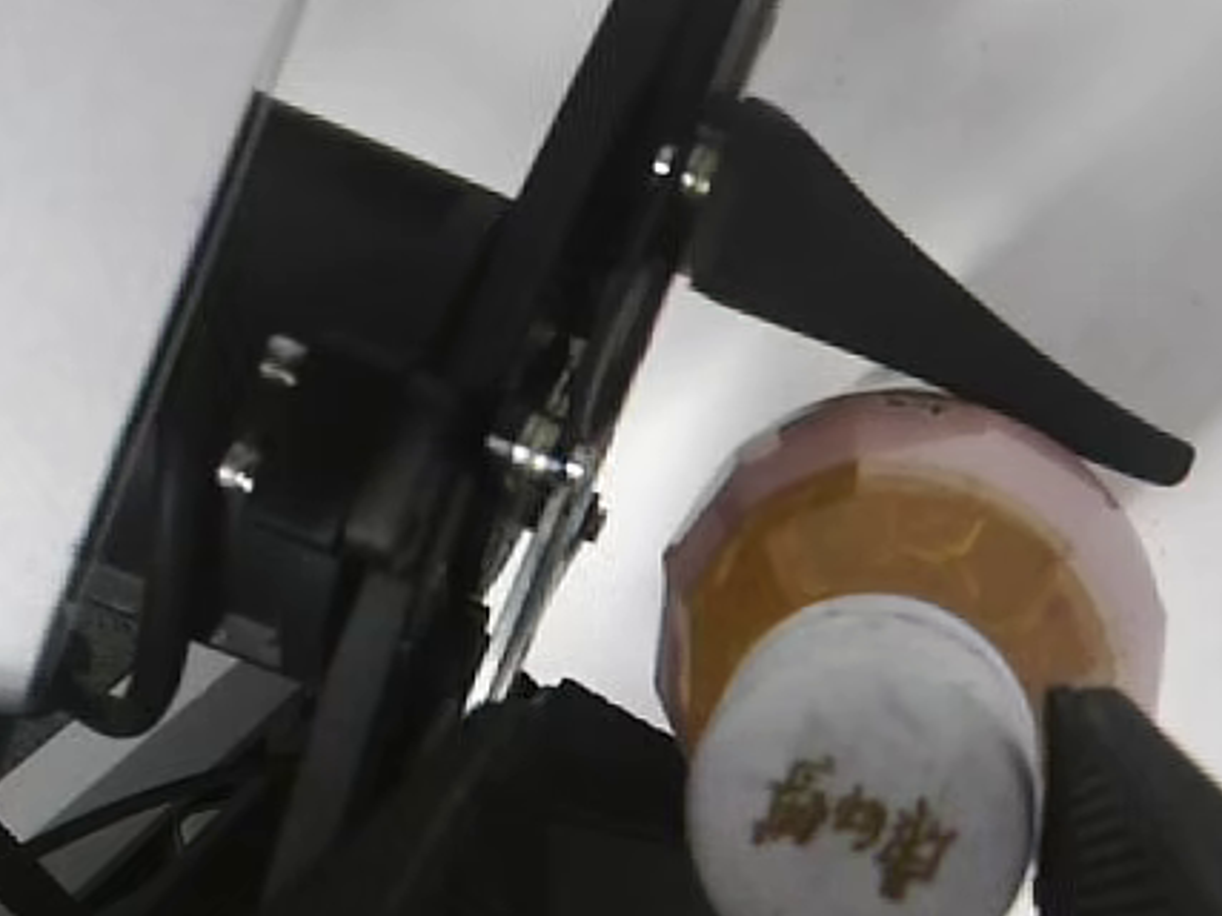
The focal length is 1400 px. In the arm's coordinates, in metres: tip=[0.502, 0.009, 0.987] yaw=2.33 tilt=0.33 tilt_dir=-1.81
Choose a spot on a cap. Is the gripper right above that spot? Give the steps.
Cap: at (865, 785)
Going straight down, the gripper lands at: (794, 802)
Error right in the picture ≈ 0.007 m
Error up in the picture ≈ 0.003 m
Picture right, in the arm's axes = (cos(yaw), sin(yaw)) = (cos(2.33), sin(2.33)) = (-0.688, 0.725)
Picture up, in the arm's axes = (-sin(yaw), cos(yaw)) = (-0.725, -0.688)
Move = error right × picture right + error up × picture up = 0.007 × (-0.688, 0.725) + 0.003 × (-0.725, -0.688) = (-0.007, 0.003) m
Target = tip + move = (0.502, 0.009) + (-0.007, 0.003) = (0.495, 0.012) m
Distance to move = √((-0.007)² + 0.003²) = 0.008 m
Lined up (within 0.02 m)? 0.008 < 0.02, so yes
